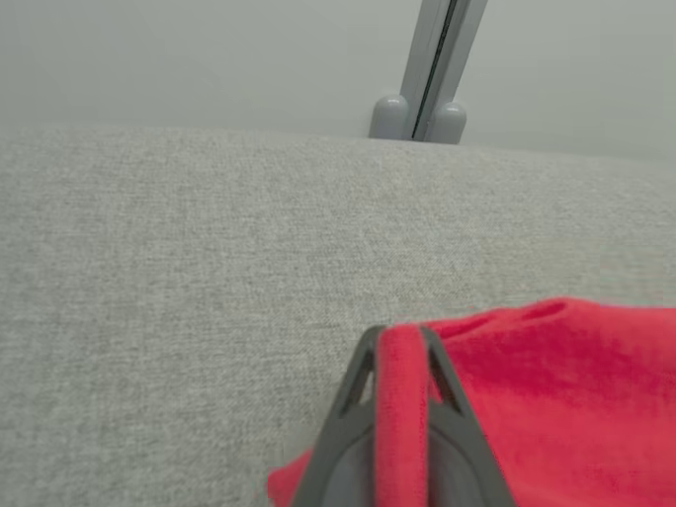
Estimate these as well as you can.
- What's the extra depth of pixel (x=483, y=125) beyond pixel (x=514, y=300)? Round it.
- 44 cm farther.
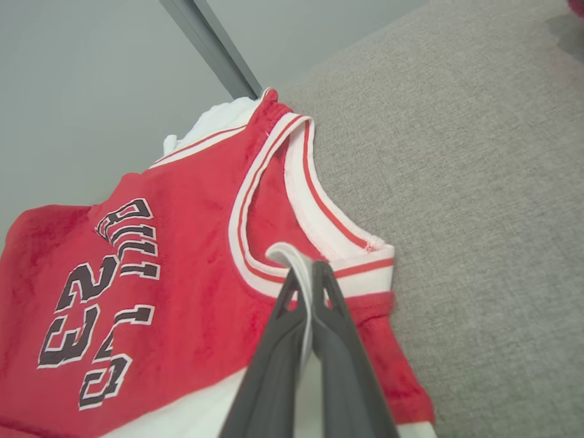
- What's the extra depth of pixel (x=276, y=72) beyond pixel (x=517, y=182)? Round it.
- 51 cm farther.
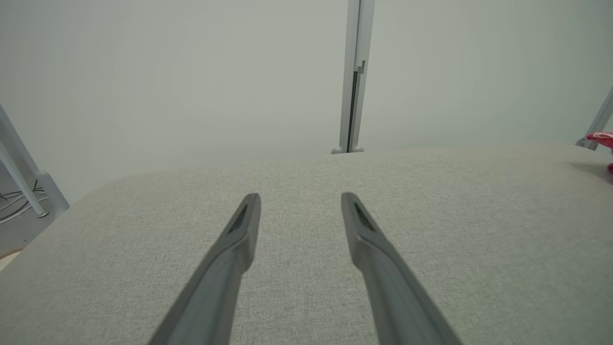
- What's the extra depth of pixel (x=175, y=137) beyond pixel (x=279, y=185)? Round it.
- 37 cm farther.
